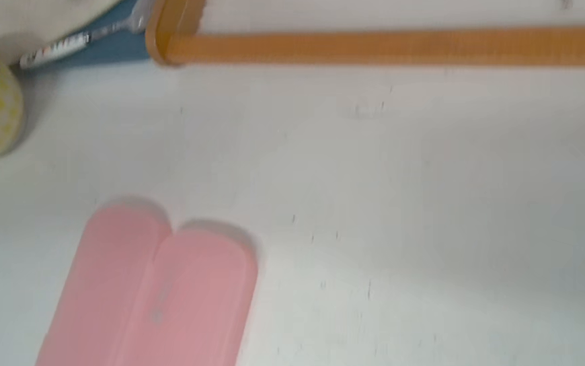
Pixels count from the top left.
<question>Point (467, 105): more than 0.6 m from the lens or not? Reply YES or NO.</question>
<answer>NO</answer>
<question>From where this photo was taken, how far away is point (56, 334)? In m, please.</question>
<answer>0.336 m.</answer>
<question>Report the depth value at point (520, 86). In m, please.</question>
<answer>0.262 m, roughly.</answer>
<question>Depth comparison between point (242, 137) and point (444, 103): which is farther?</question>
<answer>Point (242, 137) is more distant.</answer>
<question>Check which of point (527, 343) and point (111, 208) is farther from the camera.</question>
<answer>Point (111, 208), it's more distant.</answer>
<question>How far is it from point (467, 105) over to point (444, 103)? In m, please.</question>
<answer>Around 0.013 m.</answer>
